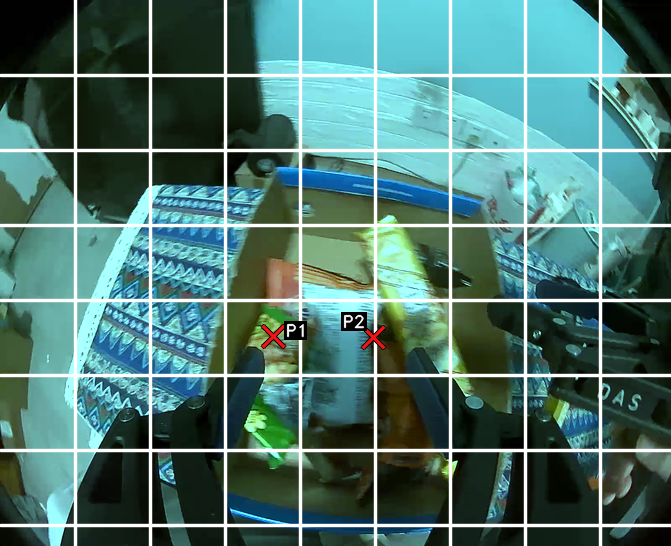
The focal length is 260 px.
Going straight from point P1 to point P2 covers eight centimetres.
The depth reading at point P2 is twenty-one centimetres.
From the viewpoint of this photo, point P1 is nineteen centimetres away.
